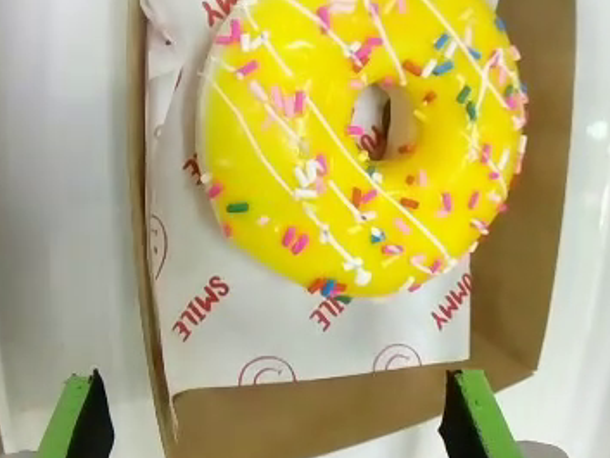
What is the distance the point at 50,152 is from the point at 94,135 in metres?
0.012

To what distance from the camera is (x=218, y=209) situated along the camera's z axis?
147mm

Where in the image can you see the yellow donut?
(360, 133)

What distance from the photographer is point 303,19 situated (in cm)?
13.6

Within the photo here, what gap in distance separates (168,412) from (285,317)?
4.7 centimetres

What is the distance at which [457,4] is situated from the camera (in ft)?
0.492

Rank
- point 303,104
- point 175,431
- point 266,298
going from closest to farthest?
point 303,104
point 175,431
point 266,298

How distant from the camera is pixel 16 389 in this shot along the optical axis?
0.525 feet

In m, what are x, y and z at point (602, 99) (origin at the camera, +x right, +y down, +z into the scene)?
(0.123, -0.052, 0.235)

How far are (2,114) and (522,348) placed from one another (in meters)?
0.175

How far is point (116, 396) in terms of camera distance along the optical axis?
0.175 m

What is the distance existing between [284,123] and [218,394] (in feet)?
0.286

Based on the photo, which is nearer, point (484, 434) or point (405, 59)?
point (484, 434)

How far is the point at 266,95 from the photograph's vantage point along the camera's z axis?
13.6 cm

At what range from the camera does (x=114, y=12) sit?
0.146m

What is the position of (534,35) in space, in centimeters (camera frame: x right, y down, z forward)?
(7.2, -6.0, 17.9)

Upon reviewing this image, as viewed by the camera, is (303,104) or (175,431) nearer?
(303,104)

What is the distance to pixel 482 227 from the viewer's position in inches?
6.57
